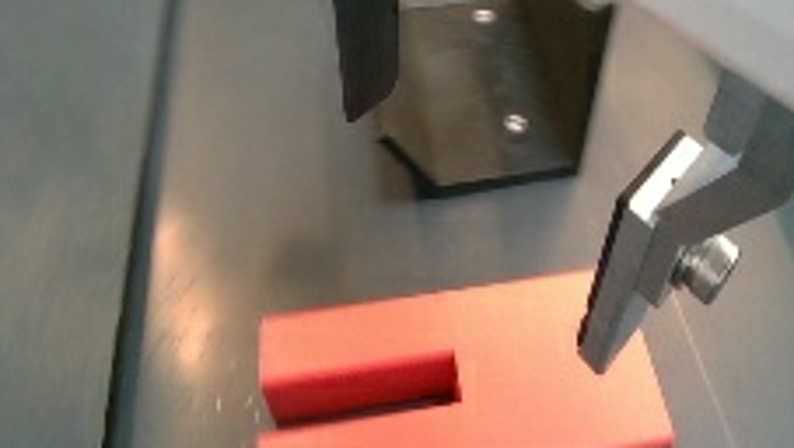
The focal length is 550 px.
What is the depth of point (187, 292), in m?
0.255
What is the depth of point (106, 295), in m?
0.234
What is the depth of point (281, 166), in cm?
29.2
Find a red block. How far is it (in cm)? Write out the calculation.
Location: (522, 418)
Edge pixels: (274, 431), (650, 368)
Apparent size = √((650 - 274)² + (431 - 368)²) = 381 px
Real size ≈ 15.1 cm
Depth = focal length · real size / apparent size = 550 · 15.1 / 381 = 21.8 cm
